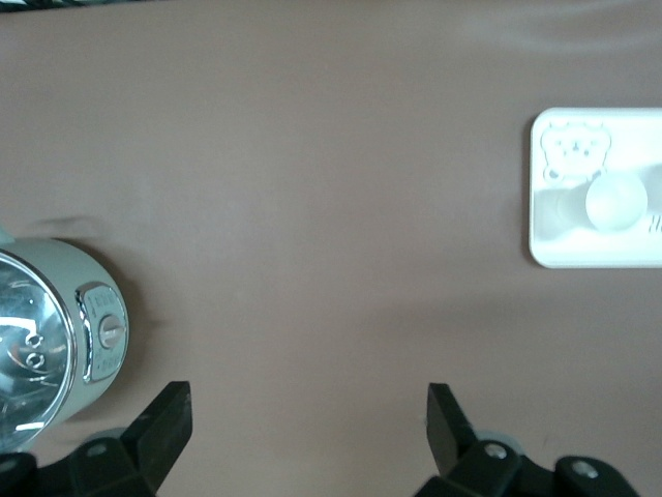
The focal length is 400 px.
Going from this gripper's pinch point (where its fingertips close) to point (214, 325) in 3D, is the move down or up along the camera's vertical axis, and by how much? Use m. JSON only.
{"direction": "down", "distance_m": 0.042}

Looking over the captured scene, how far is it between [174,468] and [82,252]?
336mm

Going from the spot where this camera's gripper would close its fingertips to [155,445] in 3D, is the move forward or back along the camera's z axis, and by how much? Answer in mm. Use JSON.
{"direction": "back", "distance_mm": 41}

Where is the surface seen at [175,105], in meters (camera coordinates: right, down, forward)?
(-0.224, -0.208, 0.561)

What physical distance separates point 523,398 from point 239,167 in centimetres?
52.9

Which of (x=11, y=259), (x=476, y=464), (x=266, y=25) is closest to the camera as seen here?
(x=476, y=464)

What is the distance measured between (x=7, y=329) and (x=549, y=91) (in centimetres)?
78.1

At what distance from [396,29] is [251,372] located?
52.9cm

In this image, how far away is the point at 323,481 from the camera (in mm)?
583

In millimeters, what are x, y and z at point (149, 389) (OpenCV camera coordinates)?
(-267, 197, 575)

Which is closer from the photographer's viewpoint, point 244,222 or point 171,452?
point 171,452

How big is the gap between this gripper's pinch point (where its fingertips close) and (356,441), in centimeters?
47.0

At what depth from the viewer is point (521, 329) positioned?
0.579m

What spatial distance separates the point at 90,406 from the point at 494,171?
2.209 ft

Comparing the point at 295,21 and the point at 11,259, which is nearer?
the point at 11,259

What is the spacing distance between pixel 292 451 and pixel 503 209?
0.464 metres

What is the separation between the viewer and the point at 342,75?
0.563 metres

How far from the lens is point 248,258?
1.871 ft

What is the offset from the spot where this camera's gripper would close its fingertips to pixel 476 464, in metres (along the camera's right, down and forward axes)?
(0.047, -0.008, -0.063)

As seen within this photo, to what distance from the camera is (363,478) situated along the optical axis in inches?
22.97

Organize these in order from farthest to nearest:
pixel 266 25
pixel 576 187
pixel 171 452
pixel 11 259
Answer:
1. pixel 266 25
2. pixel 576 187
3. pixel 11 259
4. pixel 171 452

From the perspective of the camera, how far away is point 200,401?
0.577m

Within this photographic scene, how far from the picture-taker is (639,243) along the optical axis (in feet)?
1.888

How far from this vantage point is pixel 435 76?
0.565 m

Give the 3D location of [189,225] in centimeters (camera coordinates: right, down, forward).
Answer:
(-20.5, -3.9, 56.8)

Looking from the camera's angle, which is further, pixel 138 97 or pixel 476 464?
pixel 138 97

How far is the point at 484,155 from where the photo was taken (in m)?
0.570
